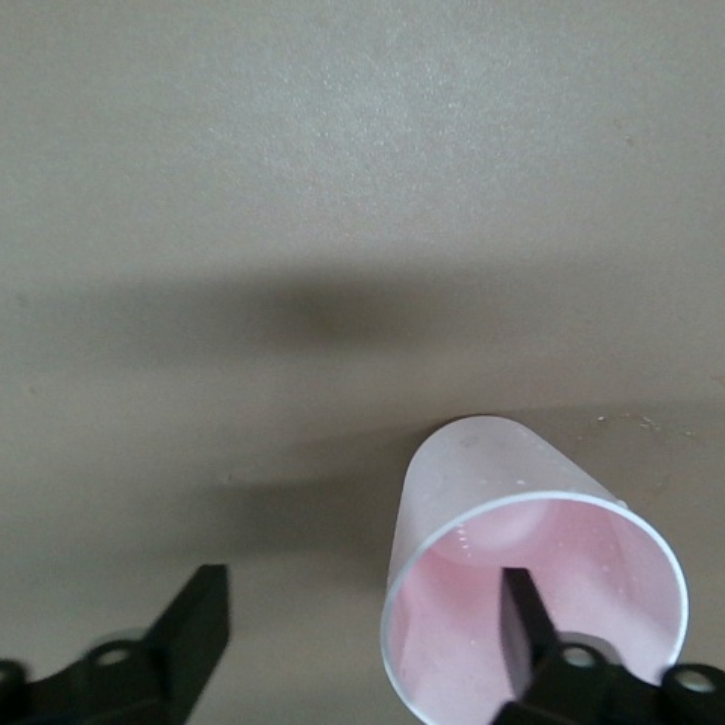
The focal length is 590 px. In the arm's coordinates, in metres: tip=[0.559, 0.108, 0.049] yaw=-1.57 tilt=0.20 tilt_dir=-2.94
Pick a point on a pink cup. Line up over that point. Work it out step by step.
Pink cup: at (493, 499)
Spot straight below the gripper: (367, 494)
Error right in the image ≈ 0.030 m
Error up in the image ≈ 0.040 m
Image right, in the arm's axes = (cos(yaw), sin(yaw)) = (cos(-1.57), sin(-1.57)) = (0.001, -1.000)
Image up, in the arm's axes = (-sin(yaw), cos(yaw)) = (1.000, 0.001)
Move = error right × image right + error up × image up = 0.030 × (0.001, -1.000) + 0.040 × (1.000, 0.001) = (0.040, -0.030) m
Goal = tip + move = (0.559, 0.108) + (0.040, -0.030) = (0.599, 0.078) m
Length of the move = √(0.040² + (-0.030)²) = 0.050 m
Lined up before moving (within 0.02 m)? 0.050 ≥ 0.02, so no
